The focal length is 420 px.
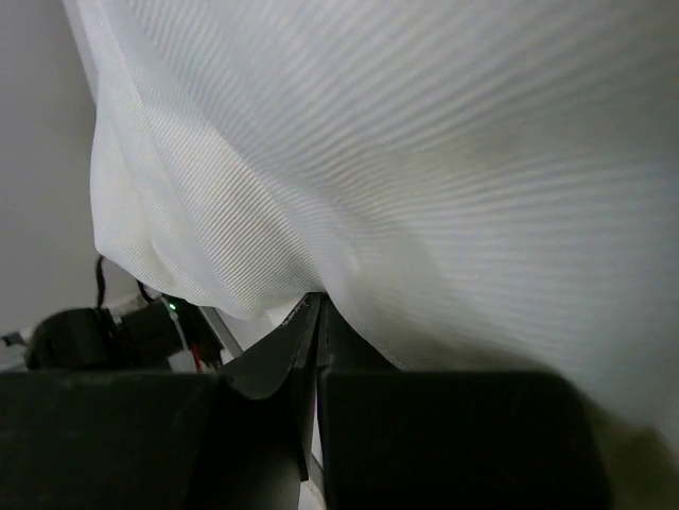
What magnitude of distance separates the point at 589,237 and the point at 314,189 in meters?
0.061

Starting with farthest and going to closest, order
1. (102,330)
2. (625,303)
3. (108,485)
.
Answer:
(102,330) > (625,303) > (108,485)

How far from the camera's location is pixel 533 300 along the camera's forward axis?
69 mm

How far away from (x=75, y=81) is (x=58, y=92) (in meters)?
0.027

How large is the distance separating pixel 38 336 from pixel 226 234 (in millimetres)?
384

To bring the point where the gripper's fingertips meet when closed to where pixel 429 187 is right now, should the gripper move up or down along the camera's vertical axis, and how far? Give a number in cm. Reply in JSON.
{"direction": "up", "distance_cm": 3.0}

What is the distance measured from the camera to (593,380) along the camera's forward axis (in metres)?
0.069

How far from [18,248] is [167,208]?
24.36 inches

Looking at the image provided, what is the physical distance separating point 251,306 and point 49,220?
0.621 m

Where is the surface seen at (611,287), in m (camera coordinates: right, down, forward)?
(0.041, 0.004, 0.062)

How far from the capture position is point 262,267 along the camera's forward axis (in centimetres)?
14.3

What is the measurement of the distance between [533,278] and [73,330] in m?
0.455

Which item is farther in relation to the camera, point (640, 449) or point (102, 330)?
point (102, 330)

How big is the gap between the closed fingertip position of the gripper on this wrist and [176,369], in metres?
0.364

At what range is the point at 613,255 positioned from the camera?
0.060 meters

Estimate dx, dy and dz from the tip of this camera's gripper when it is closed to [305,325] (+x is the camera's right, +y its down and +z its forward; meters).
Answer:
(-0.003, 0.001, -0.035)

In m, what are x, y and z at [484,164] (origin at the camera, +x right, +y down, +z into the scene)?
(0.023, -0.016, 0.067)

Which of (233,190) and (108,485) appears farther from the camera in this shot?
(233,190)

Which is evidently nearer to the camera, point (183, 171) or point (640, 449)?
point (640, 449)

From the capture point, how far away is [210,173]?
0.428 feet

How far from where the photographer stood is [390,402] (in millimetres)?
34

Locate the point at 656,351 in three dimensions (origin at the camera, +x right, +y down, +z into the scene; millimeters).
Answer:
(48, 14, 62)

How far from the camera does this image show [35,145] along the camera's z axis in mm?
558

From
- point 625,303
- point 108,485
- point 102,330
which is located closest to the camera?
point 108,485

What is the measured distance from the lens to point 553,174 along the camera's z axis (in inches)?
2.42

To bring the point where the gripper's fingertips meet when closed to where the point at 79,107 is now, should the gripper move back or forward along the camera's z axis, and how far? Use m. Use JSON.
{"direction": "forward", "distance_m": 0.412}

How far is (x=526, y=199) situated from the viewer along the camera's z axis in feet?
0.214
